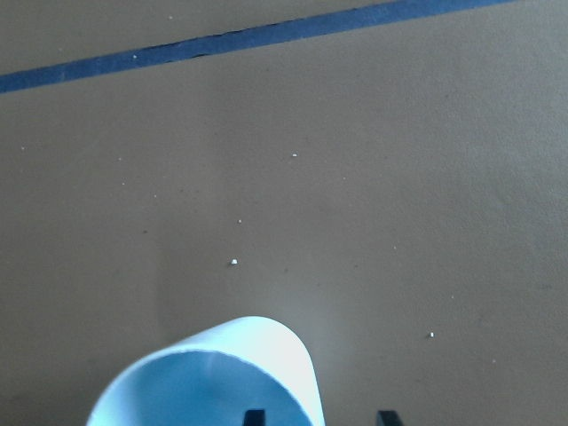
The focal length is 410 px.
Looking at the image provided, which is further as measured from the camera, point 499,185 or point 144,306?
point 144,306

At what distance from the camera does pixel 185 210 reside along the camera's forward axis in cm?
21.1

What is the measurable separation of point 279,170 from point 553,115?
5.14 inches

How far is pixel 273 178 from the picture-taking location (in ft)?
0.673

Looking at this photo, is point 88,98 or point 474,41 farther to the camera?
point 88,98

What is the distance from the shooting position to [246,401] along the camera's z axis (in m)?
0.204

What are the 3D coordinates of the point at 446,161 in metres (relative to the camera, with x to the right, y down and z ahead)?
(0.077, -0.024, 0.195)

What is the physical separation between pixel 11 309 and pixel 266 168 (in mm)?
159

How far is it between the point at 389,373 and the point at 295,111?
13.6 cm

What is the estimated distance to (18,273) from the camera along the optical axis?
22.2 cm

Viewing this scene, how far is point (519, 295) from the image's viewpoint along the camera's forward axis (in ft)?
0.625

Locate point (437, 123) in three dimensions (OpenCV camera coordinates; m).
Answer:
(0.073, -0.042, 0.196)

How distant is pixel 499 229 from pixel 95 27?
22.9 centimetres

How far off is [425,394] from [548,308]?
0.069m

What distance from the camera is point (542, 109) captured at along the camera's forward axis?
0.624 ft

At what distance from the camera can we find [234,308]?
207 millimetres

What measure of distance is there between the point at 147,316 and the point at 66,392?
0.203ft

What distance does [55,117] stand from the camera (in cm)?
22.0

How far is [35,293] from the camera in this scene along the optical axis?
0.220 metres

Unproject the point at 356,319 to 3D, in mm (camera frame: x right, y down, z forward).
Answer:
(35, 53, 199)

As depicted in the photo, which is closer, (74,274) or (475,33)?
(475,33)
